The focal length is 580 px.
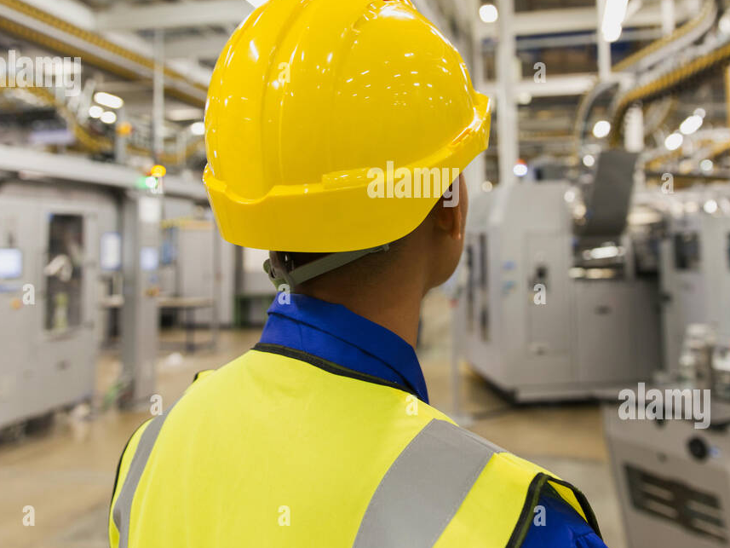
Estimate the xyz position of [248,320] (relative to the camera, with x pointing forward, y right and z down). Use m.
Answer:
(12.21, -2.33, 0.90)

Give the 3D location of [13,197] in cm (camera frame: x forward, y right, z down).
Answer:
(535, -306, -69)

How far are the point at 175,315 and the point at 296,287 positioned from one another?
12.4 m

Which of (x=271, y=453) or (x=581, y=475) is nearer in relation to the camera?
(x=271, y=453)

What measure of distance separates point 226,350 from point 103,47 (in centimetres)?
506

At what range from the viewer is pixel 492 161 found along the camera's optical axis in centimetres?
2003

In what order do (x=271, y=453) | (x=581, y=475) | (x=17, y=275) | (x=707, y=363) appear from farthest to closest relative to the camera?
1. (x=17, y=275)
2. (x=581, y=475)
3. (x=707, y=363)
4. (x=271, y=453)

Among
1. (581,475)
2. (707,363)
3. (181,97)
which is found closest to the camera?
(707,363)

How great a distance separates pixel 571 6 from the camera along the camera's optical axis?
11128 mm

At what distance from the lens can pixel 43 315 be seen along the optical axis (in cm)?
579

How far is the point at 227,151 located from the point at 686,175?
6122 millimetres

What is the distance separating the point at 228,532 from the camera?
675 millimetres

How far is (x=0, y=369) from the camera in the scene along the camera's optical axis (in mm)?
5347

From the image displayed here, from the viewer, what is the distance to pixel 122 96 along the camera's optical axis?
8.53 meters

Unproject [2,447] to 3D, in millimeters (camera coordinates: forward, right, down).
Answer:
(5508, -3121, 1477)

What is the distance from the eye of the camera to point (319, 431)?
654 millimetres

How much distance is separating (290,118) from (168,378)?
7536 mm

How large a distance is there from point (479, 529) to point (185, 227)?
11.5 metres

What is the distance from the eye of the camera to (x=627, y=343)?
621cm

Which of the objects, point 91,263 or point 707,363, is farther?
point 91,263

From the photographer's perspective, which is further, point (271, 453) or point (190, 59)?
point (190, 59)

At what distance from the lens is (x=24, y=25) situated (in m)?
5.55

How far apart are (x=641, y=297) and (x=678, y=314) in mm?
1159
